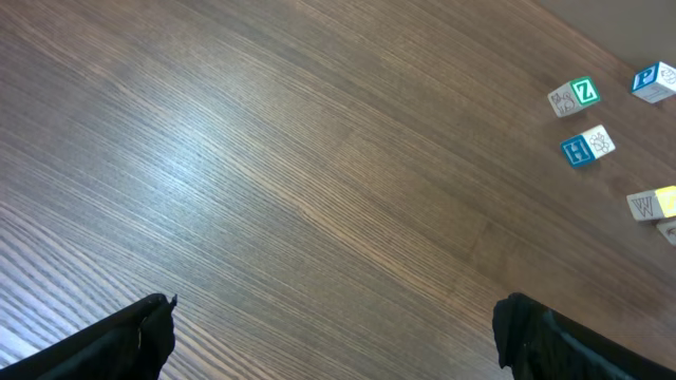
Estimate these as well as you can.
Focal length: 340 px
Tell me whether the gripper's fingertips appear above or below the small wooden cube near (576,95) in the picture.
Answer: The gripper's fingertips appear below the small wooden cube near (576,95) in the picture.
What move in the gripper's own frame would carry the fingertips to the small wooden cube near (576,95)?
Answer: For the tool tip to get to the small wooden cube near (576,95), move it 254 mm right, 4 mm up and 302 mm forward.
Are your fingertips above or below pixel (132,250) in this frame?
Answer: In the frame, the fingertips are below pixel (132,250).
